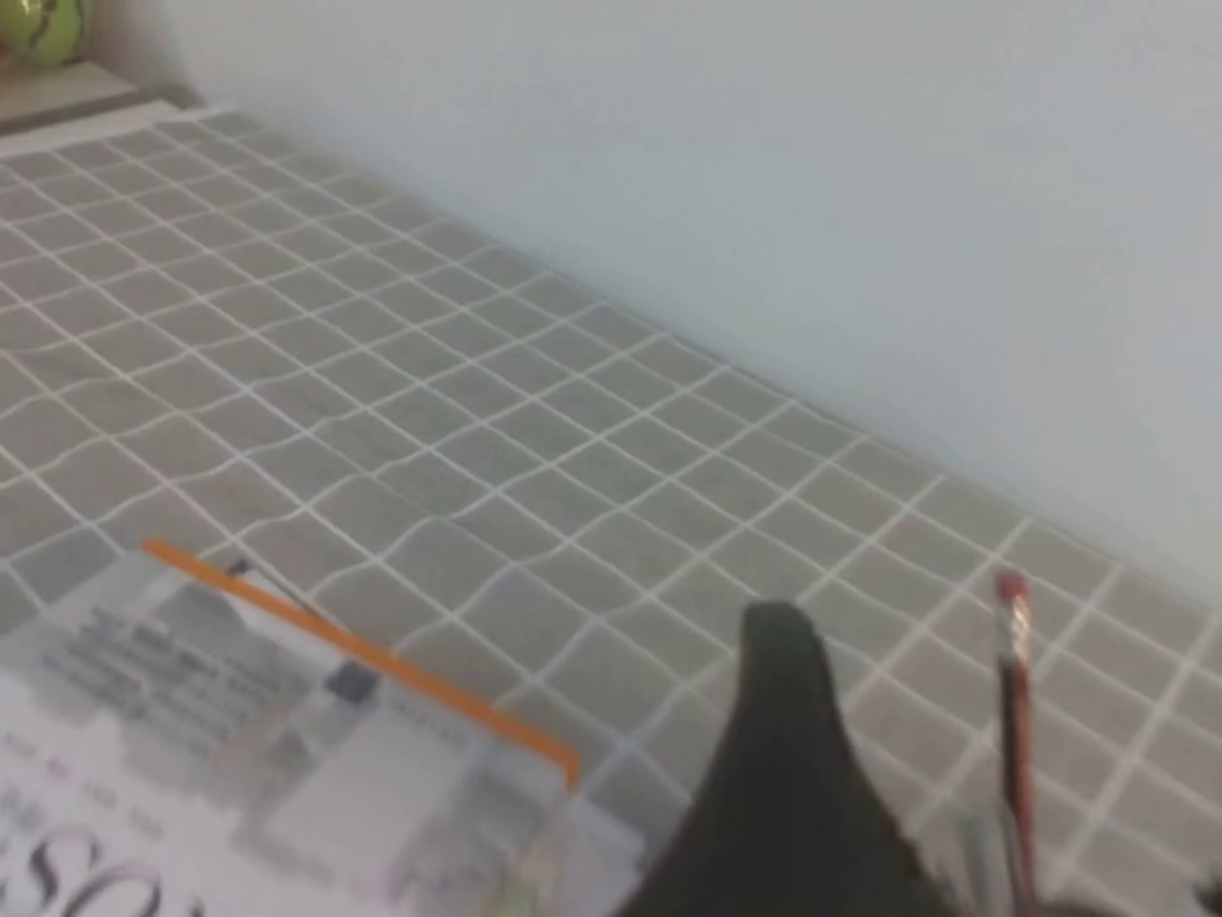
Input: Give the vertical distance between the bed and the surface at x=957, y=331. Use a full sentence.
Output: The surface at x=957, y=331 is 80mm above the bed.
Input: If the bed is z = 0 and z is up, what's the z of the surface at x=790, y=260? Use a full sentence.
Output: Measured up from the bed, the surface at x=790, y=260 is at 79mm.
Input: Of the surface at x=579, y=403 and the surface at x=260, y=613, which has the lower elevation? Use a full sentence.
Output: The one that's lower is the surface at x=579, y=403.
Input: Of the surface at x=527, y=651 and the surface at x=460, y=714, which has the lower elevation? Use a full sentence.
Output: The one that's lower is the surface at x=527, y=651.
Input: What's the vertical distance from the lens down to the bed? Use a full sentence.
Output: The camera is 340mm above the bed.
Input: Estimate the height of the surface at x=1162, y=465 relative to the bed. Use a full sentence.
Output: Relative to the bed, the height of the surface at x=1162, y=465 is 58mm.
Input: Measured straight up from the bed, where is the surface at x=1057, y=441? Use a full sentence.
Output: The surface at x=1057, y=441 is 46mm above the bed.
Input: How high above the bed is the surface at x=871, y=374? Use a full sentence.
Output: Relative to the bed, the height of the surface at x=871, y=374 is 35mm.
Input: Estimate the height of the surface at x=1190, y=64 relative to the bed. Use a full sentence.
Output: The surface at x=1190, y=64 is 235mm above the bed.
